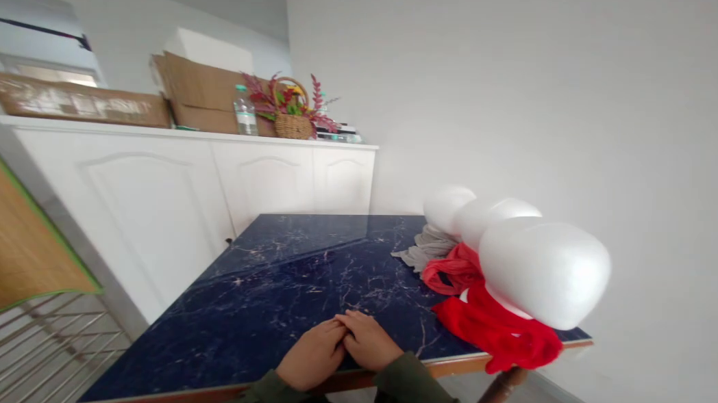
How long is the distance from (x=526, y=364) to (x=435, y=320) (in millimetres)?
169

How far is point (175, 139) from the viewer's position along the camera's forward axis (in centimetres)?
77.0

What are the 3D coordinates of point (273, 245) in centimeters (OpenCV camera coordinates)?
(-27.6, 19.1, 69.7)

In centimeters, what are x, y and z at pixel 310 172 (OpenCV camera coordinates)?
(-23.5, -17.9, 110.1)

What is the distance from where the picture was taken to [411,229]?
0.899 m

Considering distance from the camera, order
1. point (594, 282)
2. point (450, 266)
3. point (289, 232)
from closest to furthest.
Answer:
point (594, 282)
point (450, 266)
point (289, 232)

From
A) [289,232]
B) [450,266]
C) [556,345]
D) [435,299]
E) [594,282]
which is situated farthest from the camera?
[289,232]

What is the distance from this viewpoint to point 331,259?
62.0 centimetres

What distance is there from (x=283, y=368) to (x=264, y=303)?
7.49 inches

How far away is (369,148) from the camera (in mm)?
1256

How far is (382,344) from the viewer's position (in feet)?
0.954

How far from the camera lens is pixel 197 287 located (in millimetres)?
476

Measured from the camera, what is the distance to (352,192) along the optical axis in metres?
1.331

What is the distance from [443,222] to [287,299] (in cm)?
49.1

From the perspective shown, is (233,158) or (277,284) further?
(233,158)

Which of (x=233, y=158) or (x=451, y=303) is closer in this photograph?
(x=451, y=303)

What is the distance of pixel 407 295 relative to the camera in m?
0.466

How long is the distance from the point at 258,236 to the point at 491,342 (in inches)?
29.70

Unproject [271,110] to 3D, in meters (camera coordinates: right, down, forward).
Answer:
(-0.347, -0.479, 0.959)

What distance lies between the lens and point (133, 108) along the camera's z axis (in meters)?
0.714

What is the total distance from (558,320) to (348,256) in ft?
1.612

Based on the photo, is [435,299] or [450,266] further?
[450,266]

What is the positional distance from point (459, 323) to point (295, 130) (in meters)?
1.012
